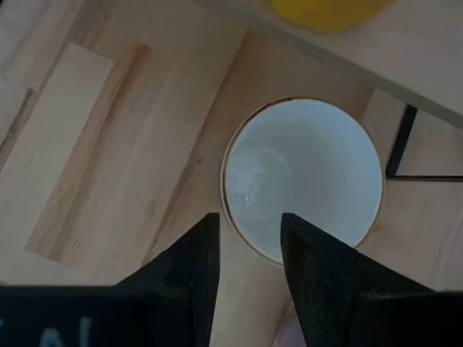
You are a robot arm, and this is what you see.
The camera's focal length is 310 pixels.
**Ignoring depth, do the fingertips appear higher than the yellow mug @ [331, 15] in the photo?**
no

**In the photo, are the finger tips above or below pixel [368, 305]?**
above

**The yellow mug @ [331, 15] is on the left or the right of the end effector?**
right

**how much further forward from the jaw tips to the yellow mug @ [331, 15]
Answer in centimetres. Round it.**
5 centimetres

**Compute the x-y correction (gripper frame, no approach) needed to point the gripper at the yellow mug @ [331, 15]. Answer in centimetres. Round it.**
right 3 centimetres; up 7 centimetres

